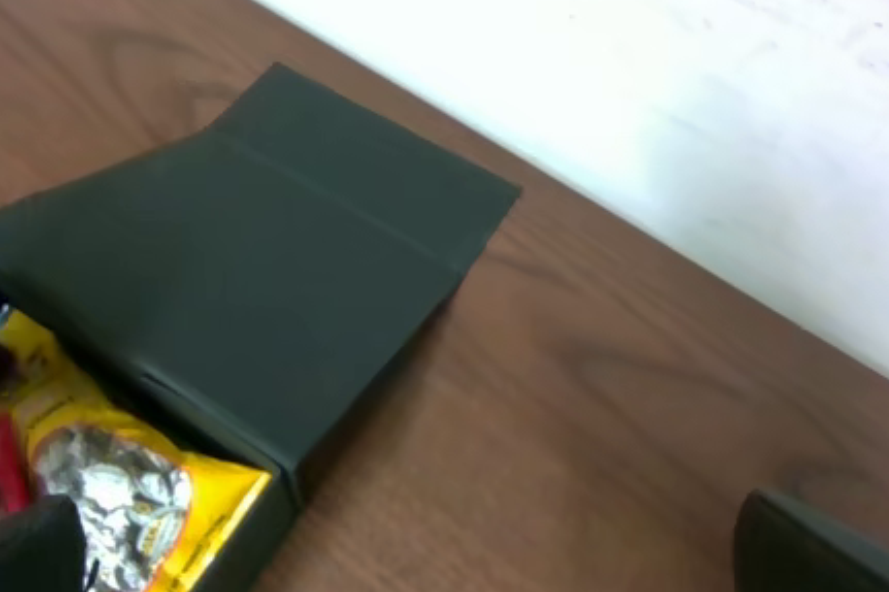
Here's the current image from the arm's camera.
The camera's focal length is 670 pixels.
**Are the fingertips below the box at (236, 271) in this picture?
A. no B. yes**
B

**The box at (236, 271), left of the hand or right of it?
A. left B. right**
A

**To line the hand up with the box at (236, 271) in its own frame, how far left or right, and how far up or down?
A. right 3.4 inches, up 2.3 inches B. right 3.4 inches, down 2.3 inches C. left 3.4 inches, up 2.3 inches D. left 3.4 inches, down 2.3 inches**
D

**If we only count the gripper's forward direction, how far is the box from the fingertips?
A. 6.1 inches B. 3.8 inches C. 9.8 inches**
C

